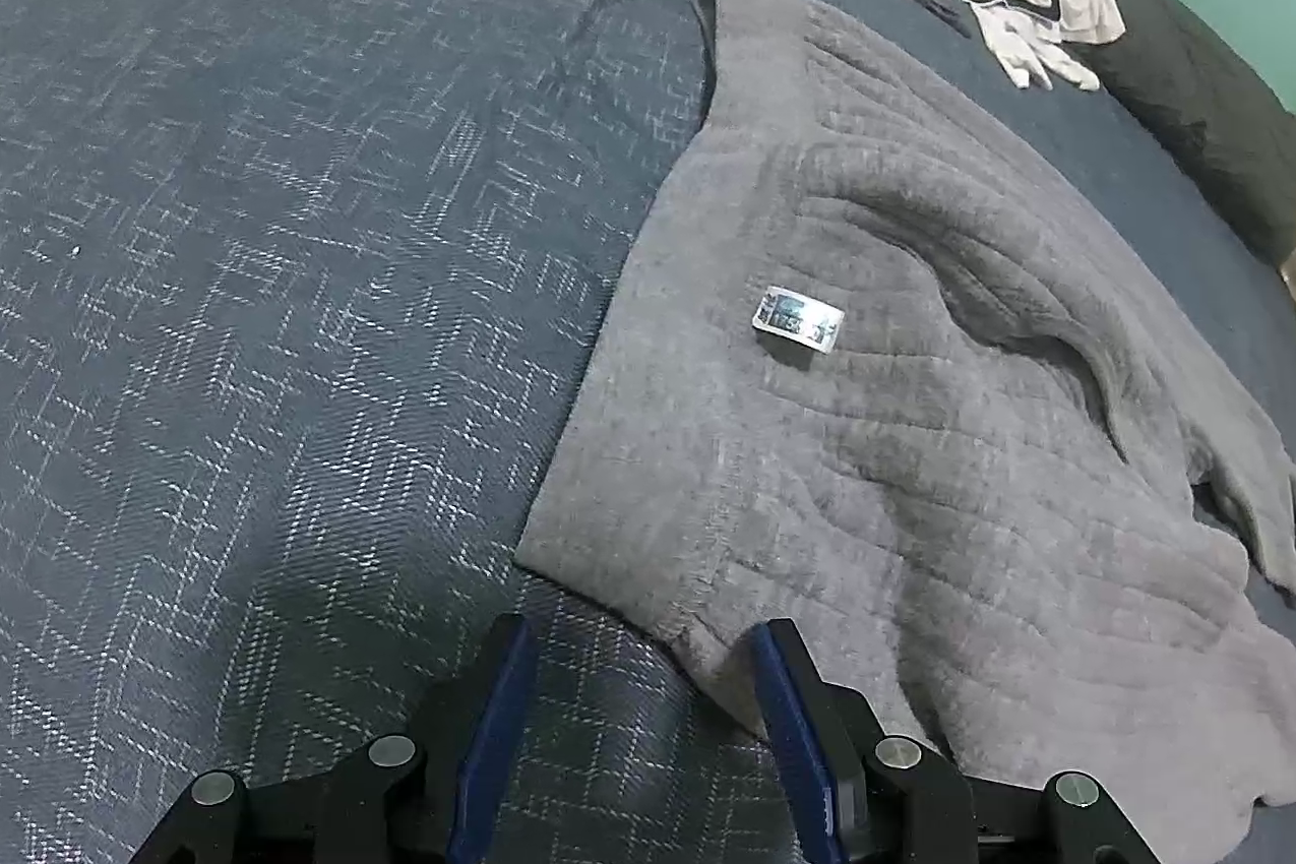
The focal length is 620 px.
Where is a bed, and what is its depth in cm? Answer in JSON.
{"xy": [183, 279], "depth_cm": 11.9}
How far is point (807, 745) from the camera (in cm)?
8.2
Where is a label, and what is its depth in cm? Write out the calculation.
Location: (797, 320)
Edge pixels: (758, 304), (838, 334)
Size in the image = sqrt((838 - 758)^2 + (334 - 304)^2) = 85 px
True size: about 2.3 cm
Depth = focal length * true size / size in the image = 620 * 2.3 / 85 = 16.8 cm
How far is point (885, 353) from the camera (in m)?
0.16
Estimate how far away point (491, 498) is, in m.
0.14
